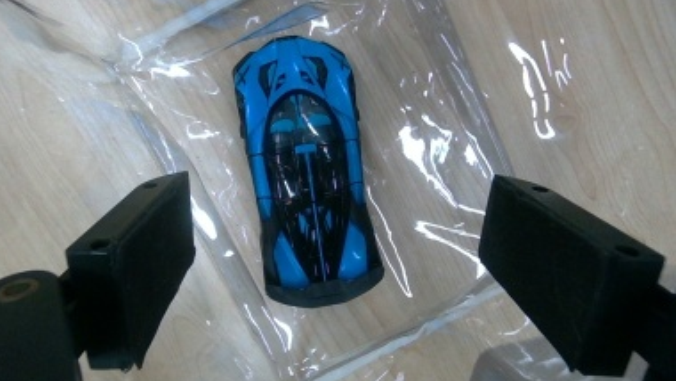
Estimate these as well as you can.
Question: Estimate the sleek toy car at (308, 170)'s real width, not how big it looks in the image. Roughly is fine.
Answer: 6 cm

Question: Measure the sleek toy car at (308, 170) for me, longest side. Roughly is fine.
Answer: 15 cm

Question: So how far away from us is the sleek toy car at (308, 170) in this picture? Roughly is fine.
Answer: 22 cm

